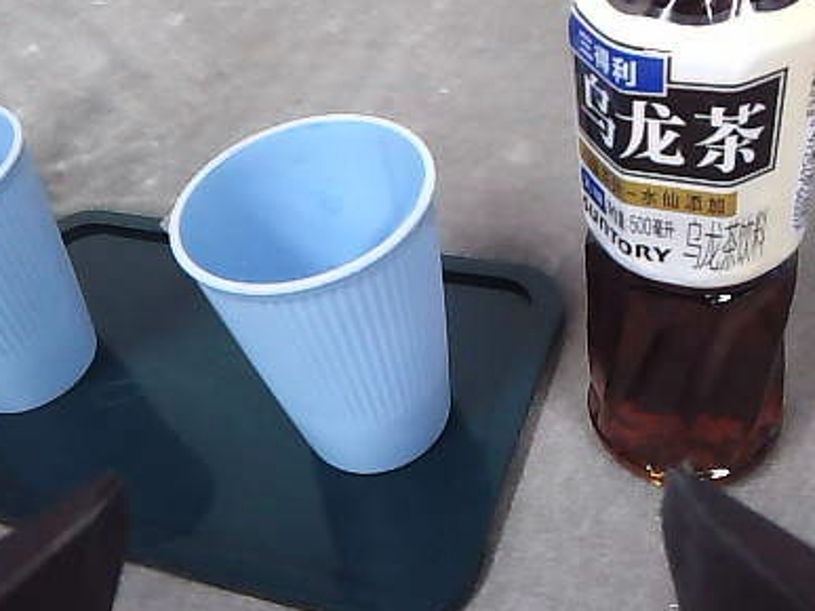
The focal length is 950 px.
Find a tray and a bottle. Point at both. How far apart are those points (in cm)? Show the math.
Tray: pixel (234, 508), depth ≈ 33.5 cm
Bottle: pixel (702, 24), depth ≈ 19.6 cm
Offset across the image ≈ 18.0 cm
Depth offset = 33.5 - 19.6 = 13.9 cm
Straight-line distance = √(offset across the image² + depth offset²) = √(18.0² + 13.9²) = 22.7 cm
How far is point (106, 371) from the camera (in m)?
0.393
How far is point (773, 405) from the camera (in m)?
0.295
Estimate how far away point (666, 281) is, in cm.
24.5
